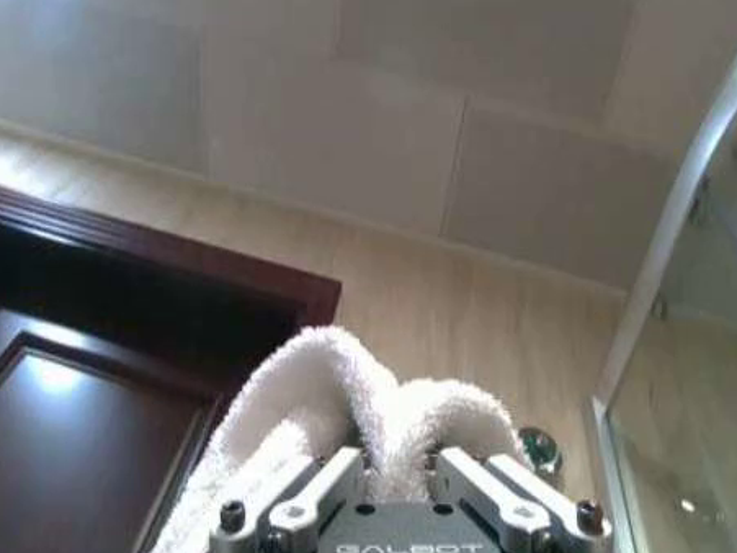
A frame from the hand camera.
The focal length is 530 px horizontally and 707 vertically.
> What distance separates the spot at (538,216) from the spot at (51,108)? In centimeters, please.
Best guess: 120.3 centimeters.
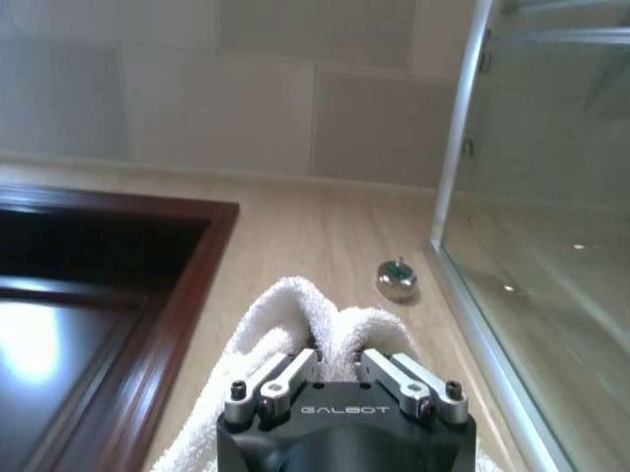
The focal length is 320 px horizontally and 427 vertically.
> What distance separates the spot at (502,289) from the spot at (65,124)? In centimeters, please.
Best guess: 128.0 centimeters.
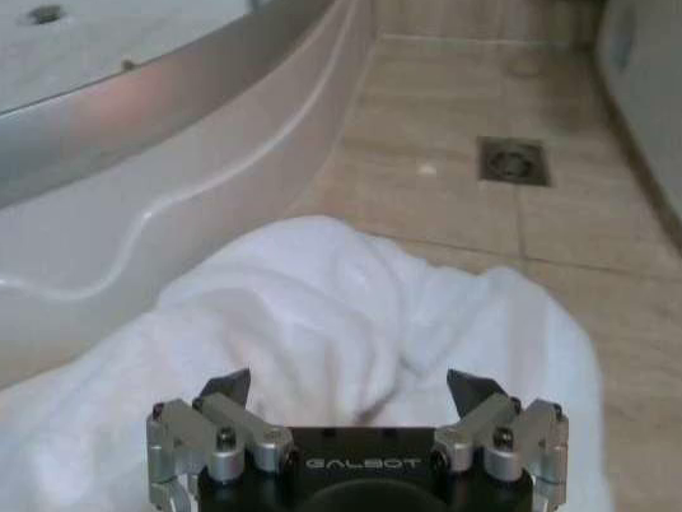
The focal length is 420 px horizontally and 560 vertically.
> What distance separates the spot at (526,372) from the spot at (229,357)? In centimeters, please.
Best guess: 22.0 centimeters.
